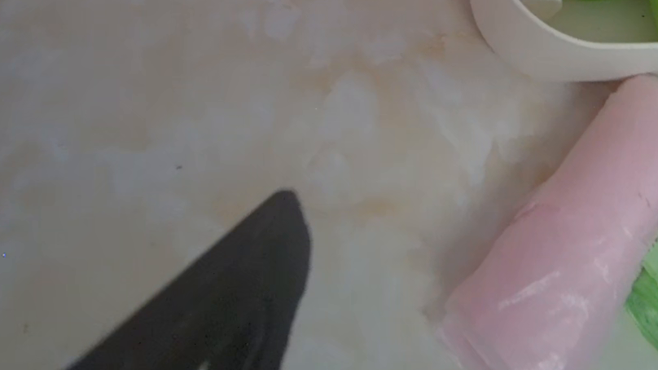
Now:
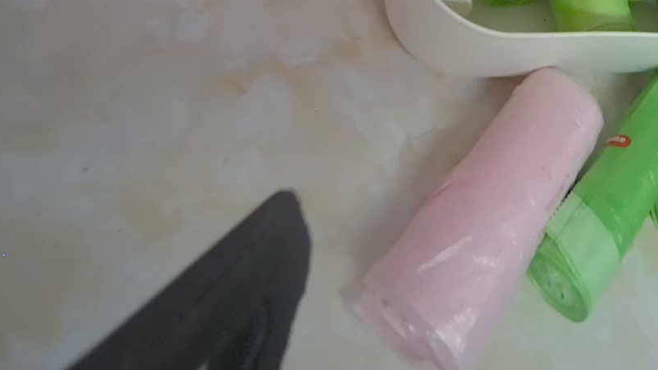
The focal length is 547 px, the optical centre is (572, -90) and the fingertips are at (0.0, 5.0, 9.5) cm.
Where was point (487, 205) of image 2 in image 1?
[577, 235]
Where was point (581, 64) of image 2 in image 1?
out of view
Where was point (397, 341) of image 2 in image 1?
out of view
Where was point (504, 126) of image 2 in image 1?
[596, 141]
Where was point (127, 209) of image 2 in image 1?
[217, 209]
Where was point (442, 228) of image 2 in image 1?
[528, 257]
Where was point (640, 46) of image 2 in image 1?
out of view
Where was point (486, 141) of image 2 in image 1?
[577, 156]
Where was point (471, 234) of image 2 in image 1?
[558, 268]
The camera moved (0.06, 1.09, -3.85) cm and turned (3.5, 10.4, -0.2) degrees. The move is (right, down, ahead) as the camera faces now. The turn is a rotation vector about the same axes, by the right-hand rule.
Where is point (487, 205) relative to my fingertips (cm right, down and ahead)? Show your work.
Match in image 1: (577, 235)
Lens distortion: small
Without the rotation = (577, 235) rotated by (-3.5, -10.4, 0.2) degrees = (474, 287)
Parallax in y = 287 - 205 = 82 px
Pixels from centre = 287 - (-90) = 377 px
Depth = (focal length * move down - pixels from centre * move ahead) / parallax = (547 * 1.09 - 377 * (-3.85)) / 82 = (596.23 - (-1451.45)) / 82 = 2047.68 / 82 = 25.0 cm
Right of the camera ~ -3.8 cm
Down from the camera ~ 12.6 cm
Offset = (right, down, depth) - fingertips = (-3.8, 12.6, 25.0) - (0.0, 5.0, 9.5) = (-3.8, 7.6, 15.5) cm
Would closing now pinch that exact spot? no
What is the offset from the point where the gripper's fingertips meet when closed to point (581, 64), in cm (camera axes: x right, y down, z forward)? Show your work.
Match in image 1: out of view, so can't triangulate
Depth ~ 32.9 cm
Right of the camera ~ 0.6 cm
Down from the camera ~ 8.7 cm
Offset = (right, down, depth) - fingertips = (0.6, 8.7, 32.9) - (0.0, 5.0, 9.5) = (0.6, 3.7, 23.4) cm
Would closing now pinch that exact spot? no
